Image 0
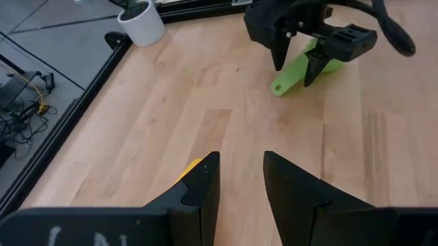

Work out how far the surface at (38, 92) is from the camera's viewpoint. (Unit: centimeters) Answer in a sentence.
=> The distance between the lens and the surface at (38, 92) is 239.6 cm.
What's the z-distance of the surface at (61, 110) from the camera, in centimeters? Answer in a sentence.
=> The distance between the lens and the surface at (61, 110) is 216.4 cm.
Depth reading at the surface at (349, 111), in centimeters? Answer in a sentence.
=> The surface at (349, 111) is at a depth of 31.1 cm.
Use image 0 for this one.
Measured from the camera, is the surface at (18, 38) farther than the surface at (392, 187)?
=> yes
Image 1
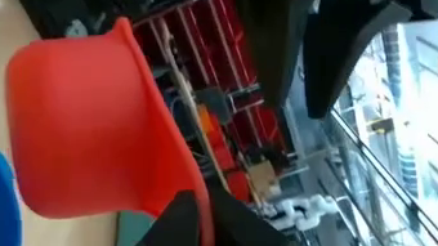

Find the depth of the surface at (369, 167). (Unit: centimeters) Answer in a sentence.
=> The distance from the camera to the surface at (369, 167) is 459.2 cm.
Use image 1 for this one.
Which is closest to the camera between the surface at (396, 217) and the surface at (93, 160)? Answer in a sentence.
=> In the comparison between the surface at (396, 217) and the surface at (93, 160), the closer to the camera is the surface at (93, 160).
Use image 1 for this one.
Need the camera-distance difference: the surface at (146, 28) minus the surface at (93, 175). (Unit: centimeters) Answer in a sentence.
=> Seen from the camera, the surface at (146, 28) lies further off than the surface at (93, 175) by about 338.7 cm.
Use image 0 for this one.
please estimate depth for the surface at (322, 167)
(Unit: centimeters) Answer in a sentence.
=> The surface at (322, 167) is at a depth of 28.0 cm.
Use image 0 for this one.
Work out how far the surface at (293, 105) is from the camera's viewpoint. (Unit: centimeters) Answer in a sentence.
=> The distance between the lens and the surface at (293, 105) is 34.5 cm.
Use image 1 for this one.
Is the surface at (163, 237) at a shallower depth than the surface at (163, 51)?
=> yes
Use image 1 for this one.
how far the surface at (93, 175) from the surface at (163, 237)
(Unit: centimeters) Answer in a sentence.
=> Between the surface at (93, 175) and the surface at (163, 237), the distance is 5.2 cm.
